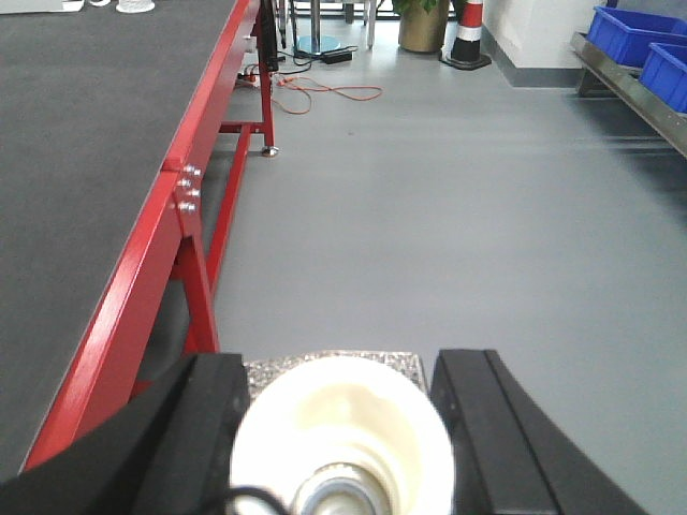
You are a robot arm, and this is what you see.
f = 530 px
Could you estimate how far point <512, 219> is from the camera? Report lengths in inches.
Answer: 80.5 in
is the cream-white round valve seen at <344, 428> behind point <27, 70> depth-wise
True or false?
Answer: false
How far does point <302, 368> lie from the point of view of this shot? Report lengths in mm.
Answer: 150 mm
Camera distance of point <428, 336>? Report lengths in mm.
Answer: 1582 mm
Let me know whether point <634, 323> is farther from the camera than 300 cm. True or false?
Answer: false
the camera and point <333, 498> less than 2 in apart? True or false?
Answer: false
